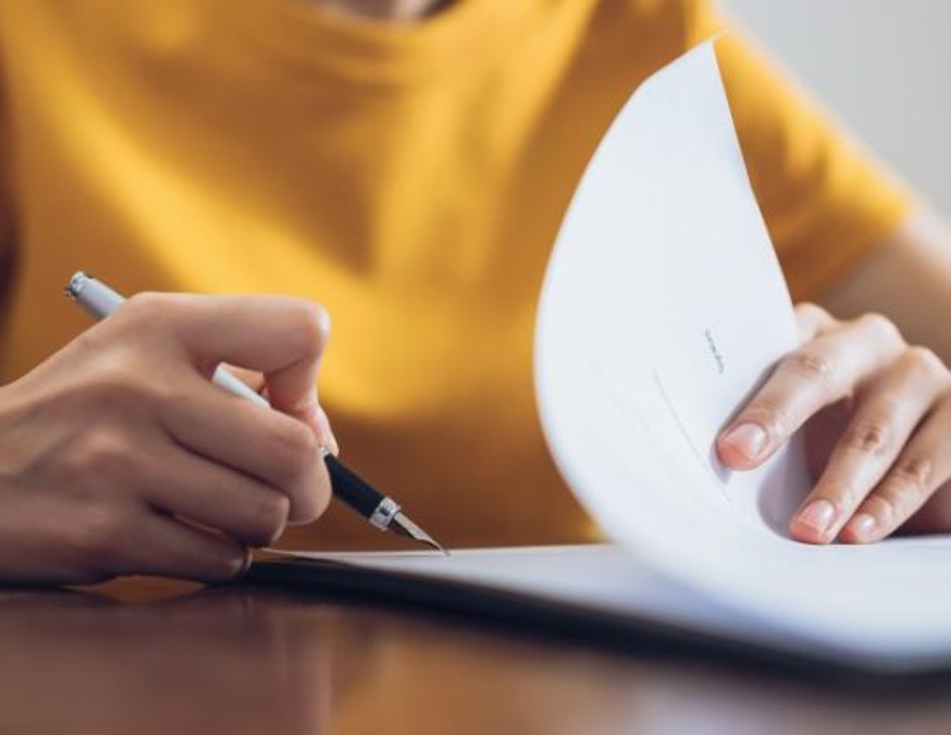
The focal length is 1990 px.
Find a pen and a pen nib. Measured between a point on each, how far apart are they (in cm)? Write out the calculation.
Pen: at (232, 383), depth ~ 52.0 cm
Pen nib: at (414, 531), depth ~ 51.8 cm
Offset across the image ~ 6.1 cm
Depth offset = 52.0 - 51.8 = 0.2 cm
Straight-line distance = sqrt(offset across the image**2 + depth offset**2) = sqrt(6.1**2 + 0.2**2) = 6.1 cm
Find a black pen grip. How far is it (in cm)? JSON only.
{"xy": [351, 488], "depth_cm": 51.8}
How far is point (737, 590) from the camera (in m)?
0.392
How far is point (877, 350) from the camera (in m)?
0.627
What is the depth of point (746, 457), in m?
0.497
